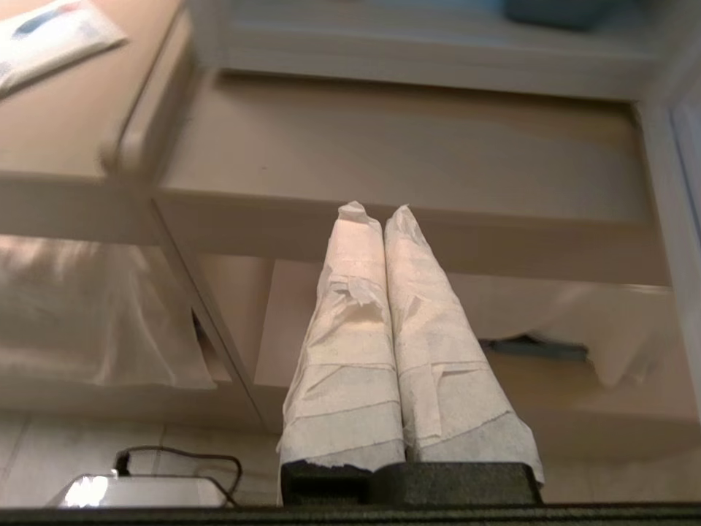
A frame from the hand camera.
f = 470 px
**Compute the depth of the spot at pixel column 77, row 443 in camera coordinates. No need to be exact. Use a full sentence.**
In camera coordinates, the spot at pixel column 77, row 443 has a depth of 42in.

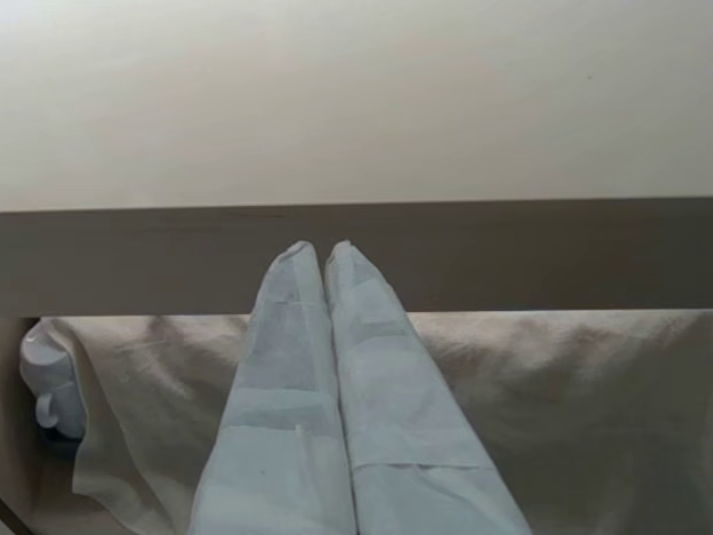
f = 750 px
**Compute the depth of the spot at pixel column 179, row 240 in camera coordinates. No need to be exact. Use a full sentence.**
In camera coordinates, the spot at pixel column 179, row 240 has a depth of 15in.

